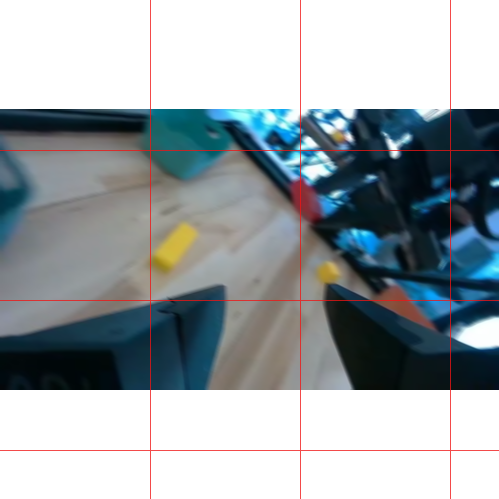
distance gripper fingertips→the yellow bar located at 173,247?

Roughly 21.0 cm

